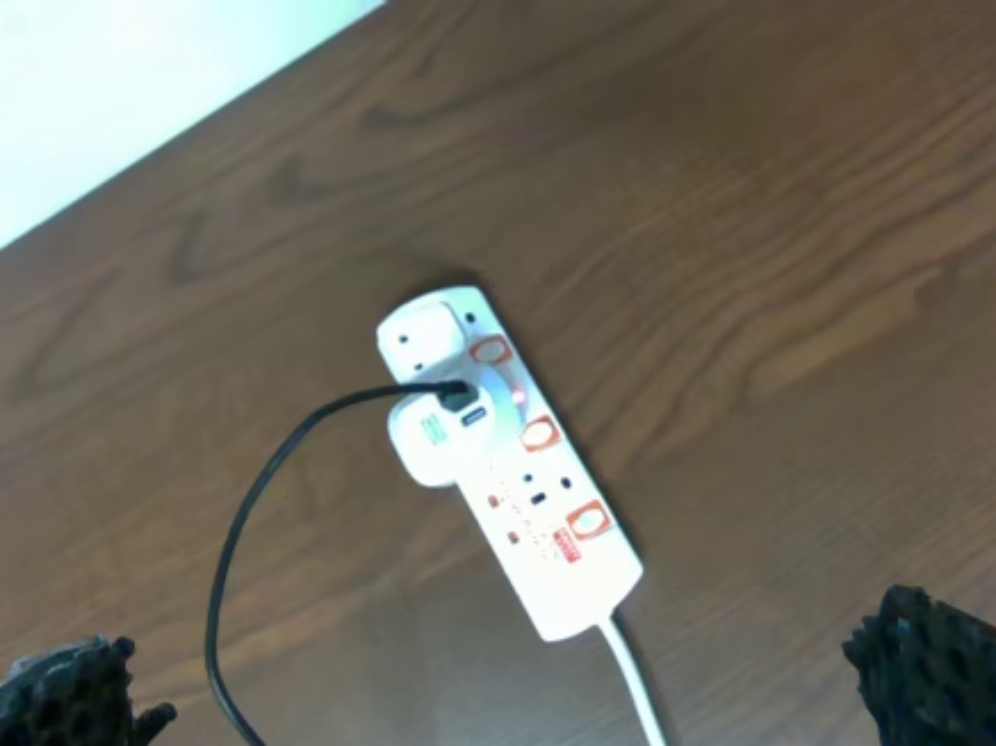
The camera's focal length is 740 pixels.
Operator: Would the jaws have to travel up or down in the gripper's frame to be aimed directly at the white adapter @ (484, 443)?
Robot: down
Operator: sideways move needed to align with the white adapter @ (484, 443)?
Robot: 6 millimeters right
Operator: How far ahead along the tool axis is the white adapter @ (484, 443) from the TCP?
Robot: 270 millimeters
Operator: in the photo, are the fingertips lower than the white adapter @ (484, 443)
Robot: yes
